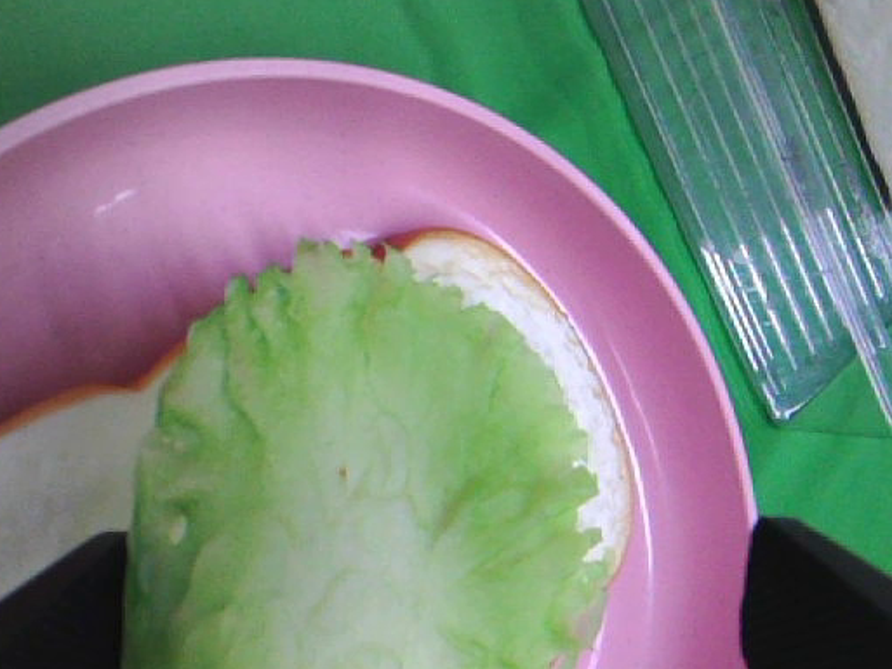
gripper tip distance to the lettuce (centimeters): 4.2
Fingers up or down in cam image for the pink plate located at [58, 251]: up
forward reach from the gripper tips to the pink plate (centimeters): 5.3
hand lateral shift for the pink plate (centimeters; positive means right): -6.9
